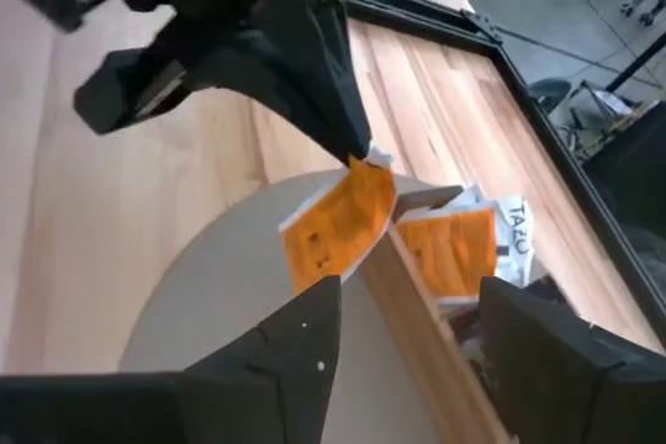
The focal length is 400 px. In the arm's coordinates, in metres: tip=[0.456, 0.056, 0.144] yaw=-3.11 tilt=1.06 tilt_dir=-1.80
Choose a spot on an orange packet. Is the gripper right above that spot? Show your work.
Orange packet: pixel (333, 230)
Spot straight below the gripper: (282, 410)
Error right in the picture ≈ -0.010 m (measured parallel to the ground, though from here the point appears right of the landing spot)
Error up in the picture ≈ 0.052 m
Picture right, in the arm's axes = (cos(yaw), sin(yaw)) = (cos(-3.11), sin(-3.11)) = (-1.000, -0.032)
Picture up, in the arm's axes = (-sin(yaw), cos(yaw)) = (0.032, -1.000)
Move = error right × picture right + error up × picture up = -0.010 × (-1.000, -0.032) + 0.052 × (0.032, -1.000) = (0.012, -0.052) m
Target = tip + move = (0.456, 0.056) + (0.012, -0.052) = (0.468, 0.004) m
Length of the move = √(0.012² + (-0.052)²) = 0.053 m
Lined up (within 0.02 m)? 0.053 ≥ 0.02, so no
